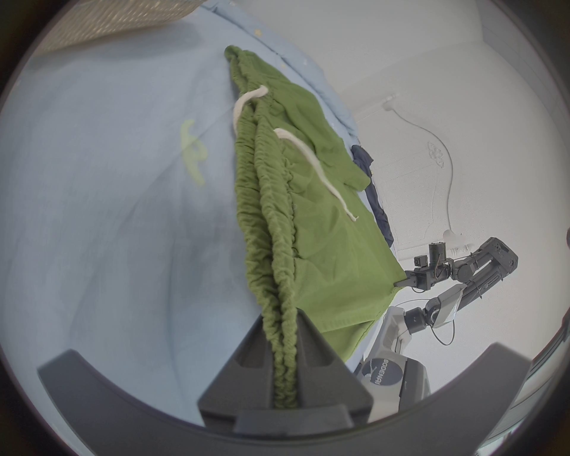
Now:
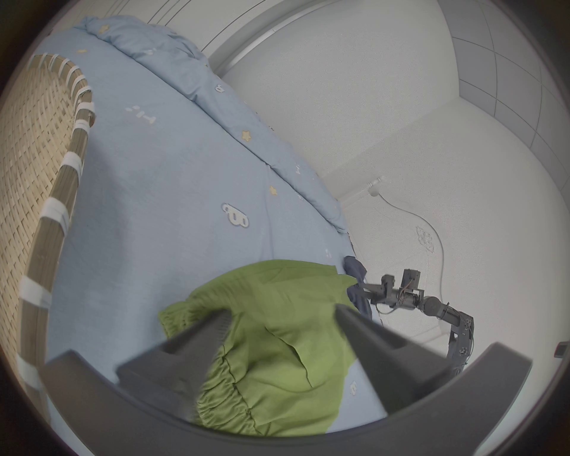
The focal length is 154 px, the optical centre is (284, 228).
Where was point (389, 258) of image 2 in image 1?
[399, 168]
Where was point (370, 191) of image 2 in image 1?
[384, 106]
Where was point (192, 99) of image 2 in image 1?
[213, 10]
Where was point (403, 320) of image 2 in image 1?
[409, 228]
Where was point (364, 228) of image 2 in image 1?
[376, 139]
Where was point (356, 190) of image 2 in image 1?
[370, 105]
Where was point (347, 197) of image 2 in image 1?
[361, 111]
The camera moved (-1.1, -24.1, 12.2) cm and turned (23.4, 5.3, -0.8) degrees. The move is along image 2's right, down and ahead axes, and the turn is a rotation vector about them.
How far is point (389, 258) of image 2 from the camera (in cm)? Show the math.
In image 1: (399, 168)
Lens distortion: too large to triangulate
Depth by eye ~ 102.9 cm
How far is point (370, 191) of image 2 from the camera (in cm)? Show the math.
In image 1: (384, 106)
Lens distortion: too large to triangulate
Depth by eye ~ 133.4 cm
